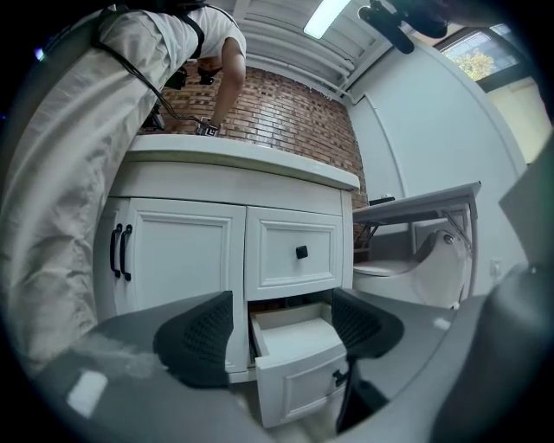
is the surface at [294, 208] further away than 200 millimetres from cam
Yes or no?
Yes.

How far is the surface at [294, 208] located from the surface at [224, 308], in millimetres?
Approximately 290 millimetres.

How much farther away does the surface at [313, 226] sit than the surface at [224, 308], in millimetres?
Approximately 271 millimetres.

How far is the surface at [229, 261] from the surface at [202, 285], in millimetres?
Approximately 82 millimetres.

